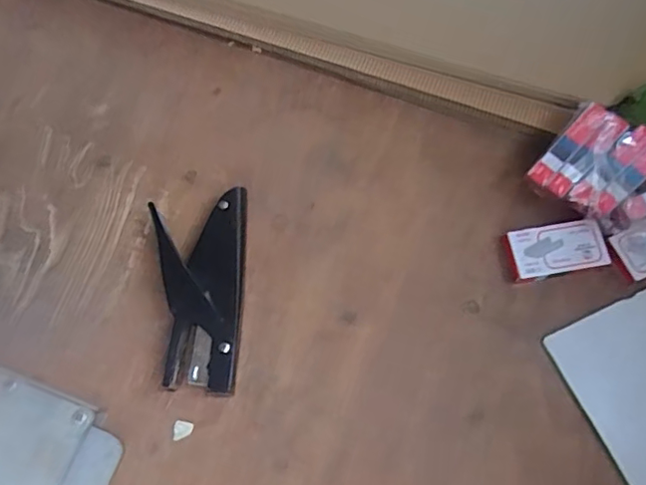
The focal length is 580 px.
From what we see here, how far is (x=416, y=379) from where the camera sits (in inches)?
16.43

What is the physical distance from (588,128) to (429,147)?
120mm

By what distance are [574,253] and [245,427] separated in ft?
0.902

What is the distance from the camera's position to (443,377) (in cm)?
41.8

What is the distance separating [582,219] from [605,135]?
2.49 inches

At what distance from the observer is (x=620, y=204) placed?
422 mm

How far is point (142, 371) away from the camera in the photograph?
0.420 m

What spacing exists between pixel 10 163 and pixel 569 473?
18.82 inches

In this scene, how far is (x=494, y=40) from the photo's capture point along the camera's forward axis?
29.11 inches

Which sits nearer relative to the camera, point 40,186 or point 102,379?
point 102,379

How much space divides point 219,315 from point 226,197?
90mm

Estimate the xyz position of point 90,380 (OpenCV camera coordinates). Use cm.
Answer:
(-16.7, 10.0, 41.6)

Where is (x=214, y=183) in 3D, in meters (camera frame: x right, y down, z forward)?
(-0.087, -0.047, 0.465)

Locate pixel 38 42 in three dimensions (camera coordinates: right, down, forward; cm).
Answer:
(-24.9, -17.5, 50.9)

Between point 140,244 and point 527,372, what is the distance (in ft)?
1.007

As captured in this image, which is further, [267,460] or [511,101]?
[511,101]

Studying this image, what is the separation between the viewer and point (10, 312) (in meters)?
0.432

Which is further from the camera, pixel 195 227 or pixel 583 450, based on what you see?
pixel 195 227

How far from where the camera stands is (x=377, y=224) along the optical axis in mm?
459

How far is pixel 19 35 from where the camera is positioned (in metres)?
0.511

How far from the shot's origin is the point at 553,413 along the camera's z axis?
408mm
